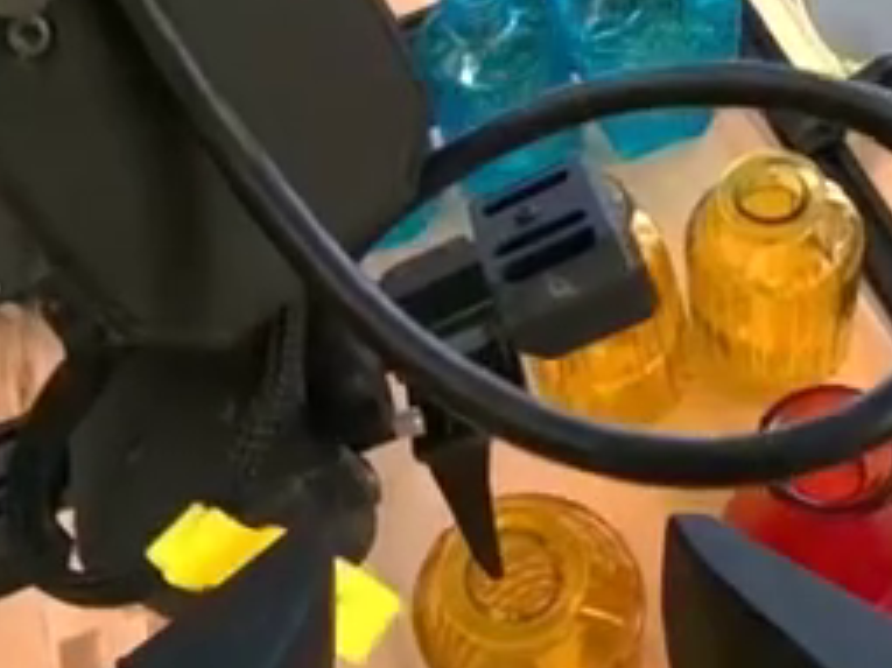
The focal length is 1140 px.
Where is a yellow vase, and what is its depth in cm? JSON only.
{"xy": [529, 638], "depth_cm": 33.2}
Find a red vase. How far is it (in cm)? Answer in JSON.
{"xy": [834, 515], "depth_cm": 32.4}
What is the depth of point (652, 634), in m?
0.420
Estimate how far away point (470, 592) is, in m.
0.341
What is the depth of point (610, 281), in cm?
23.8
